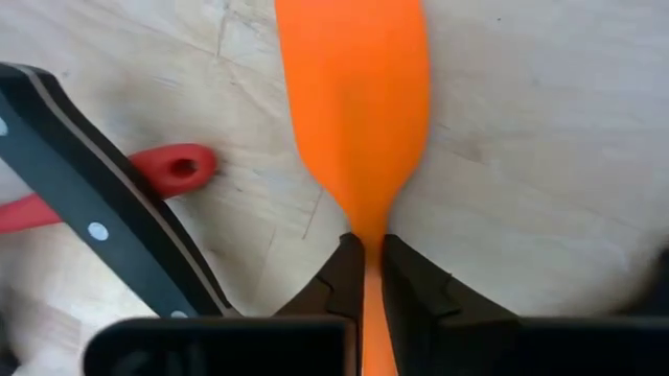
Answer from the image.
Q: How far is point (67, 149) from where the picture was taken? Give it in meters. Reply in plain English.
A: The depth of point (67, 149) is 0.075 metres.
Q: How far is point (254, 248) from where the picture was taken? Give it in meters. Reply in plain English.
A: The depth of point (254, 248) is 0.101 metres.
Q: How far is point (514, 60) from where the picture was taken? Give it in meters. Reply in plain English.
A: The depth of point (514, 60) is 0.076 metres.
